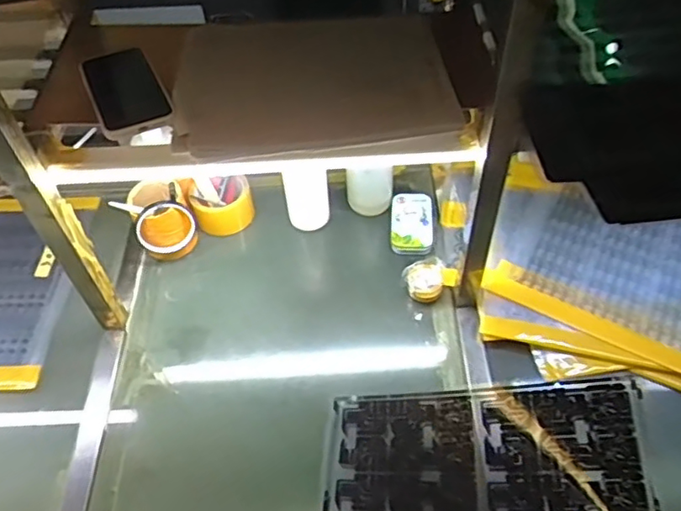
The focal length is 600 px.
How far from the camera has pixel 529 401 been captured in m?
0.711

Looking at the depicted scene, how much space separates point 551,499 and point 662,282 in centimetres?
50.6

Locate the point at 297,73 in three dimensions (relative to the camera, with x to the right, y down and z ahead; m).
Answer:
(-0.051, -0.216, 0.713)

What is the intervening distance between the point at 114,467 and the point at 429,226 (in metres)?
0.582

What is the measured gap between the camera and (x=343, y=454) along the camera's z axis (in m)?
0.750

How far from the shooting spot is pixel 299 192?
3.159ft

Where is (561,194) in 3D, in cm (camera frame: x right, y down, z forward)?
(37.2, -10.3, 101.1)

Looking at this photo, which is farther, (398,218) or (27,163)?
(398,218)

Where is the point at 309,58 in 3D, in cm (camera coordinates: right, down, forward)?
(-3.7, -23.6, 71.8)

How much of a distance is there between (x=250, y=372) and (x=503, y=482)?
0.813m

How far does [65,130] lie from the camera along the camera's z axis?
71.2cm

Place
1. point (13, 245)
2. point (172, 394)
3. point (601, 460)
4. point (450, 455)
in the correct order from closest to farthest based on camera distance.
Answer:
point (601, 460)
point (450, 455)
point (172, 394)
point (13, 245)

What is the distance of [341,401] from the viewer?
79.4cm

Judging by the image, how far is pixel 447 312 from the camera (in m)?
0.908

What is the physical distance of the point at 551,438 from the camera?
685mm

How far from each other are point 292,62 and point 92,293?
40.4cm

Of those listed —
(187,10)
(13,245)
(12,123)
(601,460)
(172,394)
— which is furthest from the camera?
(187,10)

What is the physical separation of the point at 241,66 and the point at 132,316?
42.5 centimetres

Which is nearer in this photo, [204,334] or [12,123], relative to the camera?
[12,123]

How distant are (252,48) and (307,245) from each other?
41.0cm

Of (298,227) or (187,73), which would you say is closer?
(187,73)

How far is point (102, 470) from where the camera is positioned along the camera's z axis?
75.5 centimetres

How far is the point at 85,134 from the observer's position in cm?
71.8
